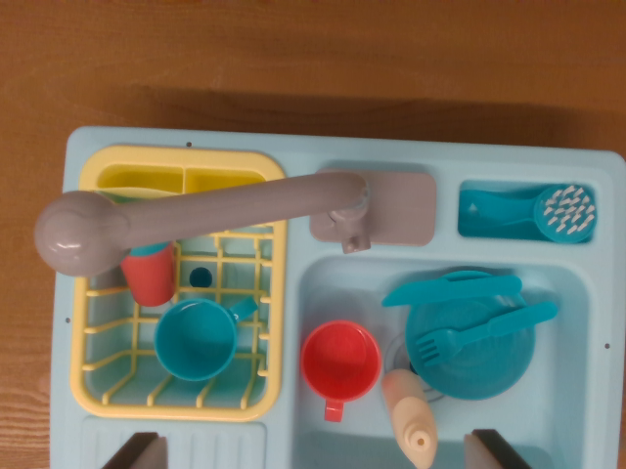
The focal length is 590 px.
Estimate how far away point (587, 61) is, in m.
0.518
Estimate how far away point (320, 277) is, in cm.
46.5
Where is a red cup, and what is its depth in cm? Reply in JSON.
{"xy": [342, 361], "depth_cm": 47.1}
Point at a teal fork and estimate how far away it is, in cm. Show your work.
Position in the image: (440, 344)
Edges: (419, 353), (556, 307)
Span in pixels = sqrt((556 - 419)^2 + (353 - 307)^2) = 145 px
True span: about 10.8 cm
Depth = focal length * true span / span in pixels = 590 * 10.8 / 145 = 43.9 cm
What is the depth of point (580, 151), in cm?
41.7
